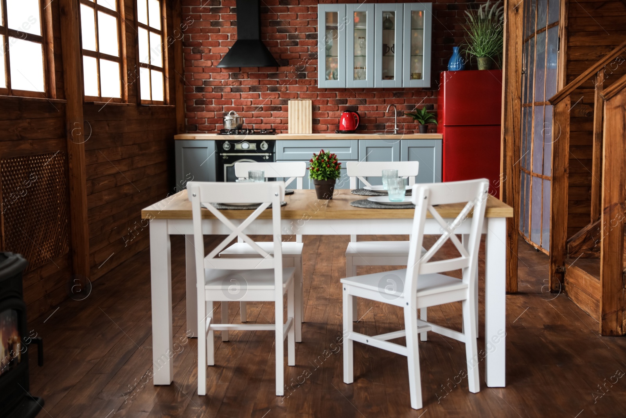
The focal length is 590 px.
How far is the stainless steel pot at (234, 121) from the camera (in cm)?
610.9
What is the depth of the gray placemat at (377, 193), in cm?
285.7
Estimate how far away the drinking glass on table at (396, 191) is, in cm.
247.5
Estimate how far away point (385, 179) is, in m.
2.502
